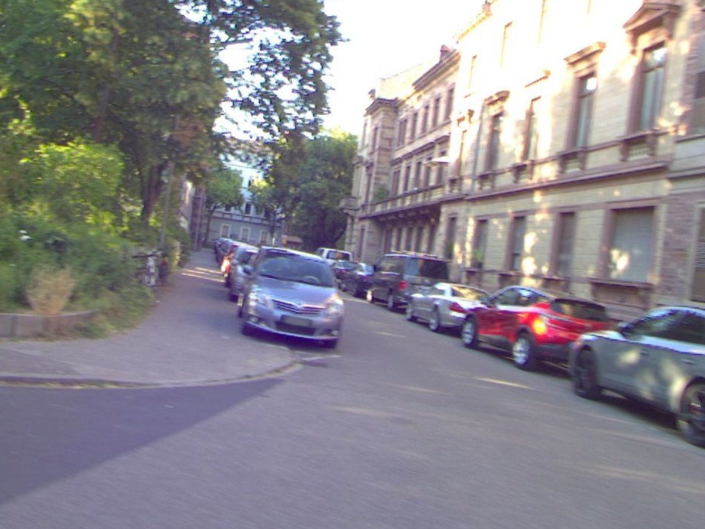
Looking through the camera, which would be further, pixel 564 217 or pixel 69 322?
pixel 564 217

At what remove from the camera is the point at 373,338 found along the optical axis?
52.8 feet

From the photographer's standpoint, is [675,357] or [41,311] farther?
[675,357]

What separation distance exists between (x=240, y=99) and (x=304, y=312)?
12637 millimetres

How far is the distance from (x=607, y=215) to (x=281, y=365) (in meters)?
14.0

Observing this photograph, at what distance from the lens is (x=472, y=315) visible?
694 inches

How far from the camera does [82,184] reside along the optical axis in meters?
15.1

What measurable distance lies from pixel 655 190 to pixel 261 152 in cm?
1197

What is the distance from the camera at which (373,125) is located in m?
55.0

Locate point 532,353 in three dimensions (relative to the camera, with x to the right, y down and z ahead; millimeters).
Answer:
(3322, 1596, 14449)

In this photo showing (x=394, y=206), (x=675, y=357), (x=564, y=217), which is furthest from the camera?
(x=394, y=206)

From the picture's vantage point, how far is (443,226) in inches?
1387

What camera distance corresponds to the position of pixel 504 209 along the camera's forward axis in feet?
93.4

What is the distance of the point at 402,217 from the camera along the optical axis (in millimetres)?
45762

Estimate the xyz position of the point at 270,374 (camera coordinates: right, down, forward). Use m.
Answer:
(-1.10, 1.41, 9.76)

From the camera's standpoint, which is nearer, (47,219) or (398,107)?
(47,219)

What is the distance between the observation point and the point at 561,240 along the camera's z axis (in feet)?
79.5

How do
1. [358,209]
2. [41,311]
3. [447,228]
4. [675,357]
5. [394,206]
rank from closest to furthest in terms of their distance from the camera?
[41,311]
[675,357]
[447,228]
[394,206]
[358,209]

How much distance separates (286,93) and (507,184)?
10.5 metres

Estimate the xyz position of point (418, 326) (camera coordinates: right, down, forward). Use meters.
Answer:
(1.79, 1.65, 21.10)

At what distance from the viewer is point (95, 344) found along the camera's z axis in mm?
9329

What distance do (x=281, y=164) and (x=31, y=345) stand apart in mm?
15342

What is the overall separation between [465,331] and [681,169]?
6.26 metres
